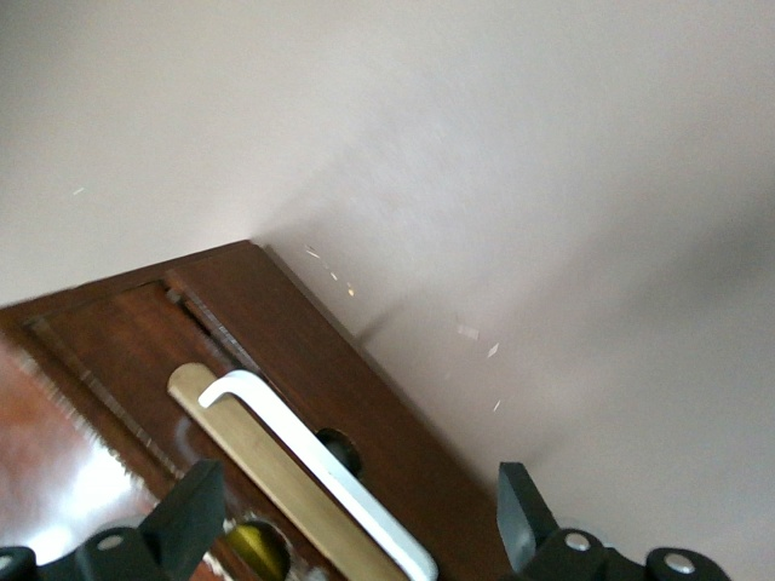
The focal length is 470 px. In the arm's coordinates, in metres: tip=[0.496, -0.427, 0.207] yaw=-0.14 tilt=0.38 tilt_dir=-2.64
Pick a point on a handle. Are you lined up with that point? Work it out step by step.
Handle: at (321, 466)
Spot straight below the gripper: (463, 292)
Error right in the image: about -0.048 m
Error up in the image: about -0.052 m
Image right, in the arm's axes = (cos(yaw), sin(yaw)) = (cos(-0.14), sin(-0.14)) = (0.990, -0.140)
Image up, in the arm's axes = (-sin(yaw), cos(yaw)) = (0.140, 0.990)
Move = error right * image right + error up * image up = -0.048 * (0.990, -0.140) + (-0.052) * (0.140, 0.990) = (-0.055, -0.045) m
Goal = tip + move = (0.496, -0.427) + (-0.055, -0.045) = (0.441, -0.472) m
Length of the move = sqrt((-0.055)^2 + (-0.045)^2) = 0.071 m
Lined up (within 0.02 m)? 0.071 >= 0.02, so no
